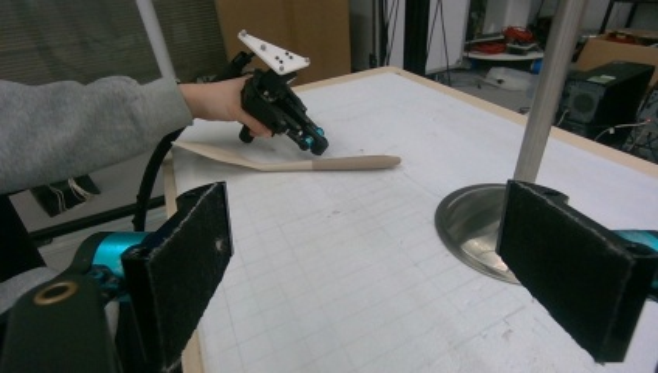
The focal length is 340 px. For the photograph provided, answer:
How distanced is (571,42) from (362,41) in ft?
8.199

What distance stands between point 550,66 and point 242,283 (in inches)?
11.95

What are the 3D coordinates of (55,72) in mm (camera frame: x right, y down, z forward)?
(-1826, -767, 2236)

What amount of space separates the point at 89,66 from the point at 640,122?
315.6 centimetres

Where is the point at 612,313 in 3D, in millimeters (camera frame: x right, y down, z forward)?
(55, 24, 65)

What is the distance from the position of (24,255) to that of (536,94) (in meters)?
0.451

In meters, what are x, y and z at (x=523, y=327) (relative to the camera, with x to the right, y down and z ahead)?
(0.144, 0.103, 0.246)

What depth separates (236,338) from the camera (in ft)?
0.862

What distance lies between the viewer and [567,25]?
227mm

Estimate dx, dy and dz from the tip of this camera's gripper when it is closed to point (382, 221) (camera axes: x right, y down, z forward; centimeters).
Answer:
(4.9, 2.9, 24.9)

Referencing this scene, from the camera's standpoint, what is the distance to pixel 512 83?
2658mm

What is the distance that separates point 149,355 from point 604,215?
0.407 m

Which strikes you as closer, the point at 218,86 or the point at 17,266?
the point at 17,266

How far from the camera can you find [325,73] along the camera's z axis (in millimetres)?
2279

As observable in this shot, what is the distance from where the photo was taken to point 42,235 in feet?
4.902

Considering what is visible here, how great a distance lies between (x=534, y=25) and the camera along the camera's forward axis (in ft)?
10.517

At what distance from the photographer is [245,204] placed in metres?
0.411

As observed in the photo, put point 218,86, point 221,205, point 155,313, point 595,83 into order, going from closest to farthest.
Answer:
point 155,313 → point 221,205 → point 218,86 → point 595,83

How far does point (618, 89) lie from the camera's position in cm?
144.2

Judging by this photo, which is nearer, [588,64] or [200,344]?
[200,344]

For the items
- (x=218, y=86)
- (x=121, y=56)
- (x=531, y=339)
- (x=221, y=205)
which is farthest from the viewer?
(x=121, y=56)

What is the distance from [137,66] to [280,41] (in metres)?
1.111

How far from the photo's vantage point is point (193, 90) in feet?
1.506

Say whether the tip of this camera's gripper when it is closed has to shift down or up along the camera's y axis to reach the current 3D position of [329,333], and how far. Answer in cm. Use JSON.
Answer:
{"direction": "down", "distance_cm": 10.4}

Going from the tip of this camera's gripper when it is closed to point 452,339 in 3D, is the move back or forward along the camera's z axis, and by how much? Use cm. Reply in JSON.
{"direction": "forward", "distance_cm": 13.2}

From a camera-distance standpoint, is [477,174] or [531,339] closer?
[531,339]

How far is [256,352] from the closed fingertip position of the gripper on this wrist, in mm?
191
